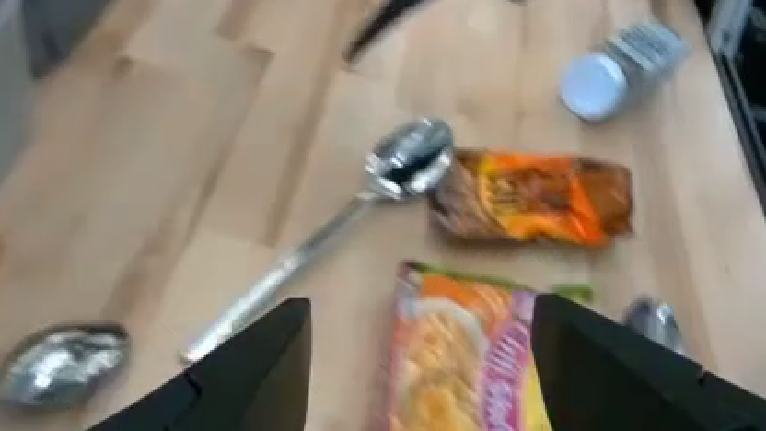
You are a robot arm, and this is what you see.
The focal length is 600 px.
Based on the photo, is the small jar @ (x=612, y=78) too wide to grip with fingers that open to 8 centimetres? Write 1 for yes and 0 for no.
0

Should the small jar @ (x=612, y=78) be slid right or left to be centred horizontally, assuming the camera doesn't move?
left

